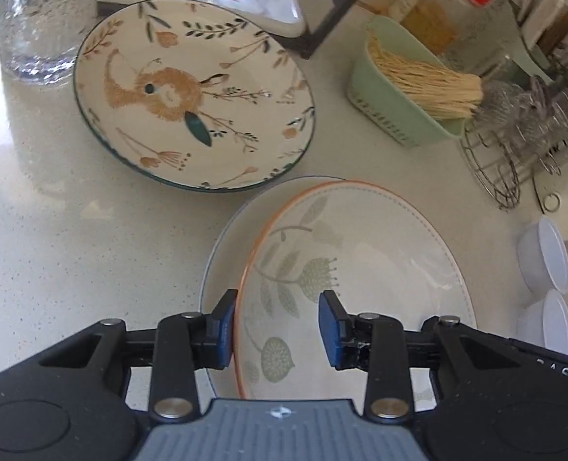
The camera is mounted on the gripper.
fox-pattern plate pixel: 190,92
pixel of the orange-rimmed leaf-pattern plate: 361,268
3D distance between point 191,217 and point 444,85: 28.1 centimetres
